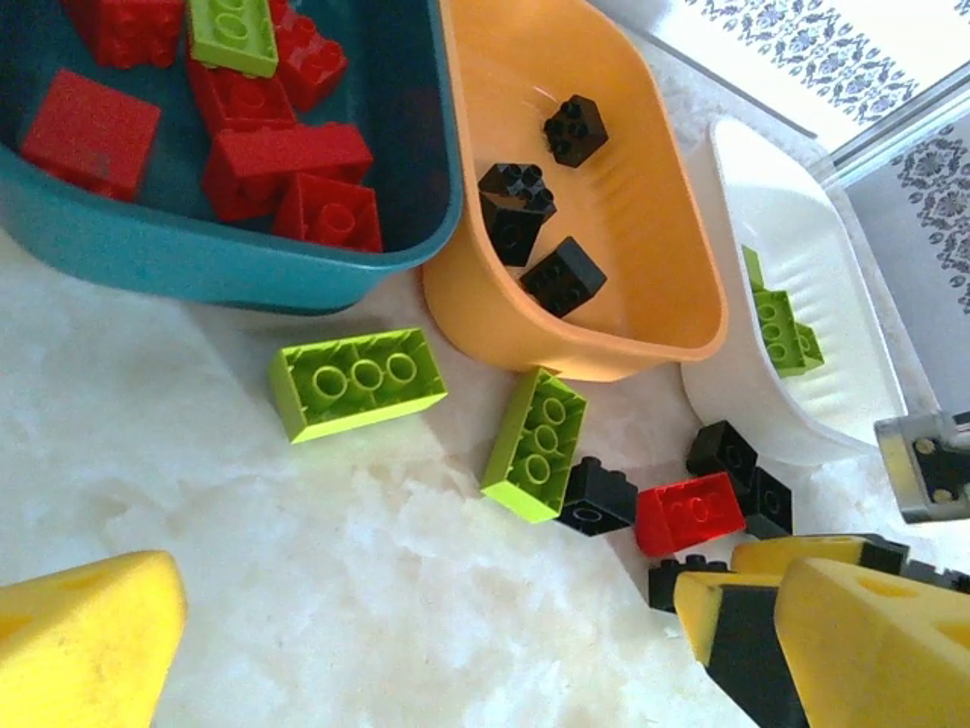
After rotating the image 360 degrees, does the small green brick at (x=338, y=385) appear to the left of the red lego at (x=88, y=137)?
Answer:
no
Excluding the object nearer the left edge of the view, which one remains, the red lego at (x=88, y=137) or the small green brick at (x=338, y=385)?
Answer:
the small green brick
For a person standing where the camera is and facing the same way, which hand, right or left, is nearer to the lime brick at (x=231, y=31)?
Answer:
left
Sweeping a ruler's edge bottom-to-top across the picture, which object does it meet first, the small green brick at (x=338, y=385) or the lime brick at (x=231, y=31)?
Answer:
the small green brick
